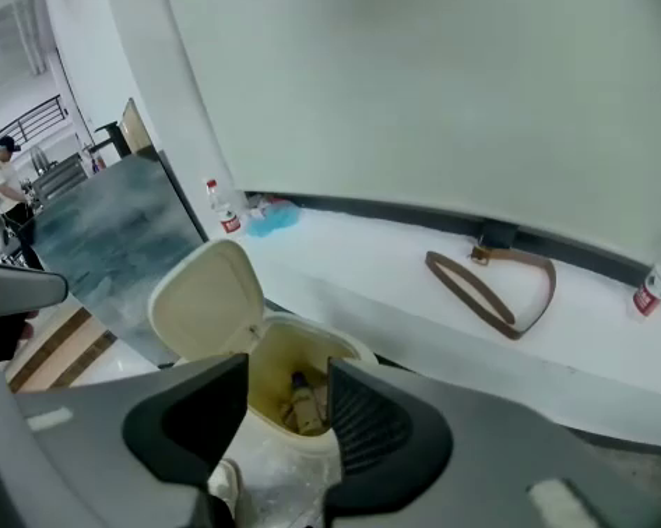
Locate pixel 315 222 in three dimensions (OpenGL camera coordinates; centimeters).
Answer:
(-5.2, 14.6, -74.0)

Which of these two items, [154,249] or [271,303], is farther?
[271,303]

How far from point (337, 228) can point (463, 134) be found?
43.7 cm

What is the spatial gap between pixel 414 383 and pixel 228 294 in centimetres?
34.9

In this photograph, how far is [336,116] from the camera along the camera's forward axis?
0.438 m

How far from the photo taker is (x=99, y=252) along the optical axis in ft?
1.419

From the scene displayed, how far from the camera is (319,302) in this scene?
0.615m

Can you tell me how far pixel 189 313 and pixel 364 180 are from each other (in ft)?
1.613

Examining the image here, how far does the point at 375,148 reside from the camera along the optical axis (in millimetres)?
455

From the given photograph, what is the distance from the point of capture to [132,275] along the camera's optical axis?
21.50 inches

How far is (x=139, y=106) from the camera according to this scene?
1.412 feet

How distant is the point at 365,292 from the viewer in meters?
0.487

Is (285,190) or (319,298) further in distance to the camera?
(285,190)

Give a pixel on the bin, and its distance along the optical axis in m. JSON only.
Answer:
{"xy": [319, 338], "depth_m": 0.438}

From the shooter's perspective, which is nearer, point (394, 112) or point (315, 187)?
point (394, 112)

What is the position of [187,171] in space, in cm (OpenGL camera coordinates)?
(-51.1, 34.6, -62.0)

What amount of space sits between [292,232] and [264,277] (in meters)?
0.190

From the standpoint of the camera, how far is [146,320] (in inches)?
24.47
